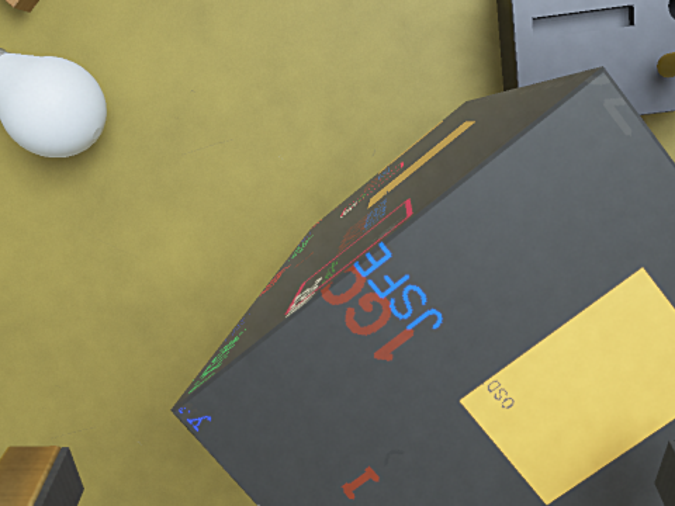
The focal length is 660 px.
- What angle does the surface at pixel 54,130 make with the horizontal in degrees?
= 36
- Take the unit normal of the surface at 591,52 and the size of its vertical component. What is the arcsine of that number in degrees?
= 90
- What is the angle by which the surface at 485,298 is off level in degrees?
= 0
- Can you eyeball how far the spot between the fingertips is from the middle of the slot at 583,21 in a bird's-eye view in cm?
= 13.5
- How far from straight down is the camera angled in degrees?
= 12
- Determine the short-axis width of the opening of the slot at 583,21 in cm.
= 0.9
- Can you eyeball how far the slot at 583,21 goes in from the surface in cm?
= 0.7
